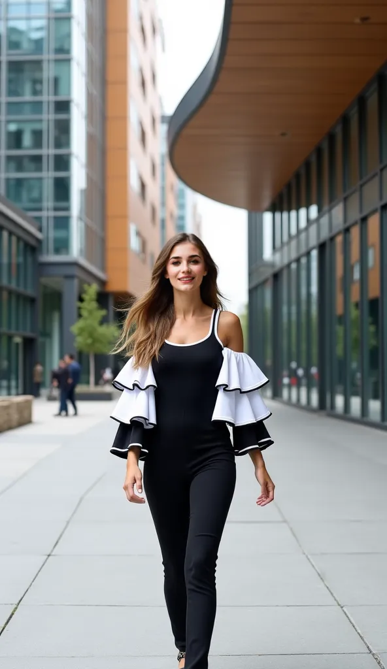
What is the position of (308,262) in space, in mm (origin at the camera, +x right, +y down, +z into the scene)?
(3041, -1904, 23781)

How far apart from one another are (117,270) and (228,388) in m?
43.2

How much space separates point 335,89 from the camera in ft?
57.6

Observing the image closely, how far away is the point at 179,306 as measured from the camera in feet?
12.9

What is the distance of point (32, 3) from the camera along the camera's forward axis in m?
39.1

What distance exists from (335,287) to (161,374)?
1717 cm

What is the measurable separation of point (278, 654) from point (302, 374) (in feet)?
67.9

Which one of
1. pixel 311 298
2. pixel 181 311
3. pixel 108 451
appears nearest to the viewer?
pixel 181 311

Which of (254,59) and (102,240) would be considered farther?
(102,240)

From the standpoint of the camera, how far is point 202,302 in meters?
4.02

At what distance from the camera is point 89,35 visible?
42.6 metres

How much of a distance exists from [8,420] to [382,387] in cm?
752

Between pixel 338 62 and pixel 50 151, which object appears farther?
pixel 50 151

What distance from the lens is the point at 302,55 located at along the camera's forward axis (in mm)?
15336

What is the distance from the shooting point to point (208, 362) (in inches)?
145

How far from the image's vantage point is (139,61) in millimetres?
52906

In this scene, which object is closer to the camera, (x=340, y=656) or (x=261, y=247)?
(x=340, y=656)

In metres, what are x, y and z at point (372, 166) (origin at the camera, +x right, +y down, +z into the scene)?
(3.42, -3.21, 17.27)

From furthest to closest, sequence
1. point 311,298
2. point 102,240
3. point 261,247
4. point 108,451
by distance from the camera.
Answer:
point 102,240
point 261,247
point 311,298
point 108,451

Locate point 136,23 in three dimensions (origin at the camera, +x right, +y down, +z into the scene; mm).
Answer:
(-3249, -17859, 51844)

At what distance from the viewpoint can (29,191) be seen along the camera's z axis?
3909 centimetres

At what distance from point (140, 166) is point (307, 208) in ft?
99.3

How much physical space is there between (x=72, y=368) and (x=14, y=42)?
2028 centimetres
